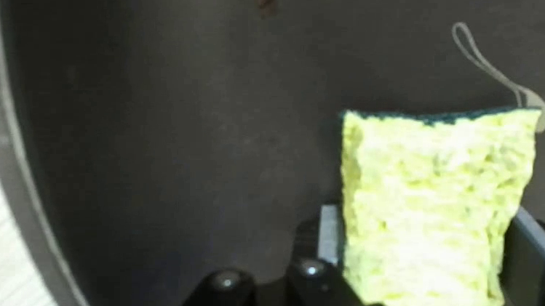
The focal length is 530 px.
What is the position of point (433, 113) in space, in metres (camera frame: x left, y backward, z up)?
(-0.046, -0.151, 0.011)

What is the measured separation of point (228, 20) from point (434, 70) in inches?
2.26

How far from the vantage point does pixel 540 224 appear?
0.15 meters

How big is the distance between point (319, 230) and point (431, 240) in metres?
0.03

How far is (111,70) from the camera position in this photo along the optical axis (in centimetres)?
13.0

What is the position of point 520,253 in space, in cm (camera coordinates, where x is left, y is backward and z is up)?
(-6.9, -14.2, -2.8)

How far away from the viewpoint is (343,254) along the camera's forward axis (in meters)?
0.14

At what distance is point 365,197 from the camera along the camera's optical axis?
0.464 feet

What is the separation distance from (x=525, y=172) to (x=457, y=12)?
4.7 centimetres

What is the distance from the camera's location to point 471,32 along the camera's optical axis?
14.0 centimetres

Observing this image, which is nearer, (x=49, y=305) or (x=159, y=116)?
(x=159, y=116)

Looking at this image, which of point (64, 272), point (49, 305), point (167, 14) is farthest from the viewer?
point (49, 305)

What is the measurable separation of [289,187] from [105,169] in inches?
2.25

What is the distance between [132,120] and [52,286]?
0.149 feet

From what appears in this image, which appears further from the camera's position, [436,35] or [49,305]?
[49,305]

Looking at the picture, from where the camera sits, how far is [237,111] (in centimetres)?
15.5

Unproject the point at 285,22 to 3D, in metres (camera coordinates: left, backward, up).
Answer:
(-0.004, -0.143, 0.034)

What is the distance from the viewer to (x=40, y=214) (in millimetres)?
108

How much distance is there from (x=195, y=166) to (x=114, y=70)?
0.04 m

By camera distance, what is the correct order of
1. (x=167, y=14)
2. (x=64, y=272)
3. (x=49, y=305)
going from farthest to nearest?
(x=49, y=305)
(x=167, y=14)
(x=64, y=272)

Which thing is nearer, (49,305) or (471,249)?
(471,249)

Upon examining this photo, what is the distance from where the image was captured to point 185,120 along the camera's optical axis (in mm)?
156

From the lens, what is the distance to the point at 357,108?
0.15 m
